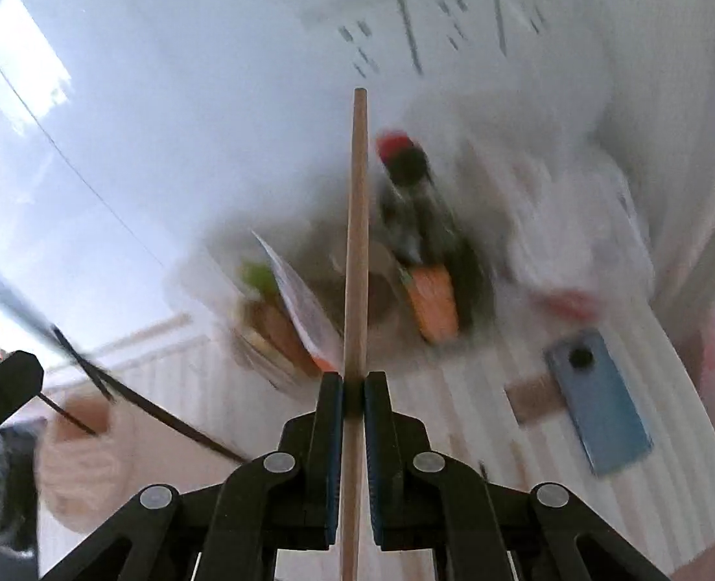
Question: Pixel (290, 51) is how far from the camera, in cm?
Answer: roughly 28.5 centimetres

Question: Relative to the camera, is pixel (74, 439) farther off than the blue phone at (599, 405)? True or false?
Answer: false

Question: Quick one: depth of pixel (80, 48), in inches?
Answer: roughly 9.0 inches

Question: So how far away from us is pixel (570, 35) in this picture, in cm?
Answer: roughly 29.1 centimetres

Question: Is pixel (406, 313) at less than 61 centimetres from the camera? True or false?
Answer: true

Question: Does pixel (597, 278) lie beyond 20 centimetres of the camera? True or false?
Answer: true

